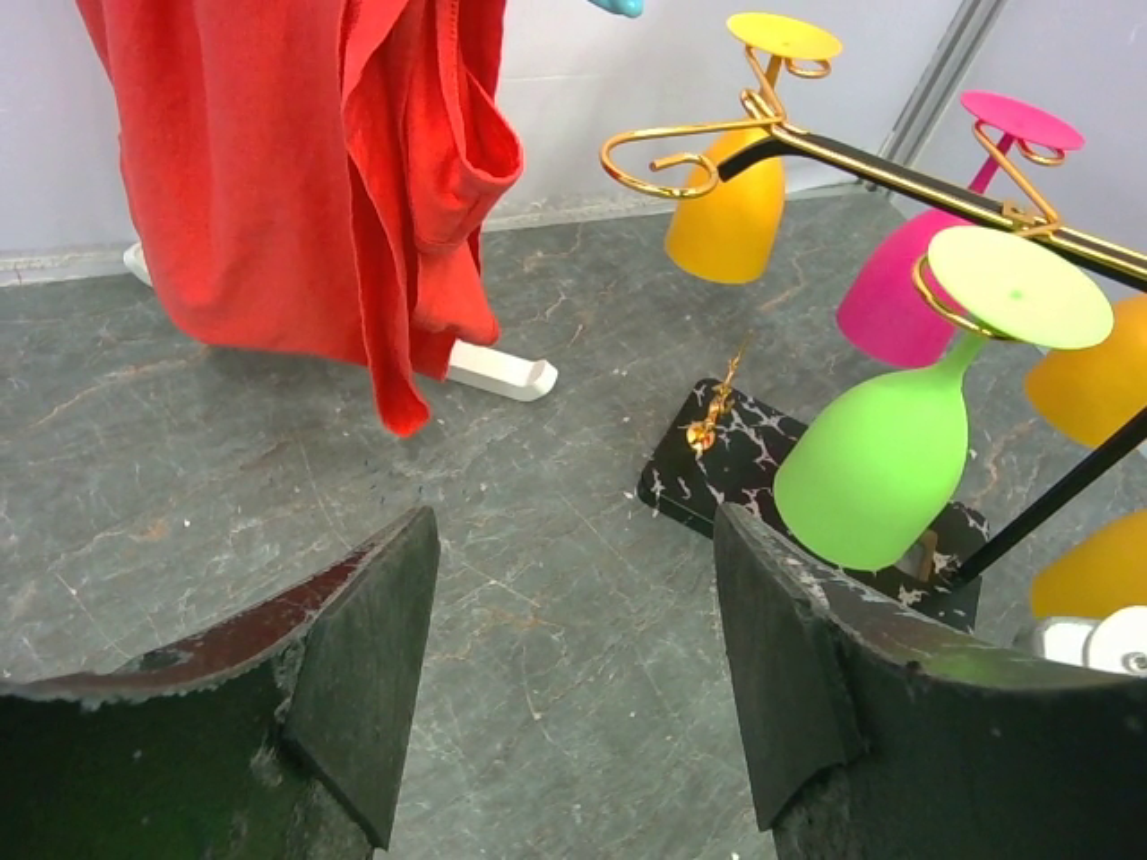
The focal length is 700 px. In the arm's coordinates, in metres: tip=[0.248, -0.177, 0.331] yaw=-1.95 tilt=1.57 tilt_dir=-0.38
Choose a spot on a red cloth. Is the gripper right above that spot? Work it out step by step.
Red cloth: at (319, 147)
Going straight down, the gripper lands at: (482, 819)
Error right in the image ≈ -0.118 m
Error up in the image ≈ 0.255 m
Image right, in the arm's axes = (cos(yaw), sin(yaw)) = (cos(-1.95), sin(-1.95)) = (-0.370, -0.929)
Image up, in the arm's axes = (-sin(yaw), cos(yaw)) = (0.929, -0.370)
Move = error right · image right + error up · image up = -0.118 · (-0.370, -0.929) + 0.255 · (0.929, -0.370) = (0.281, 0.015) m
Goal = tip + move = (0.248, -0.177) + (0.281, 0.015) = (0.529, -0.162) m
Distance to move = √(0.281² + 0.015²) = 0.281 m
Lined up (within 0.02 m)? 0.281 ≥ 0.02, so no
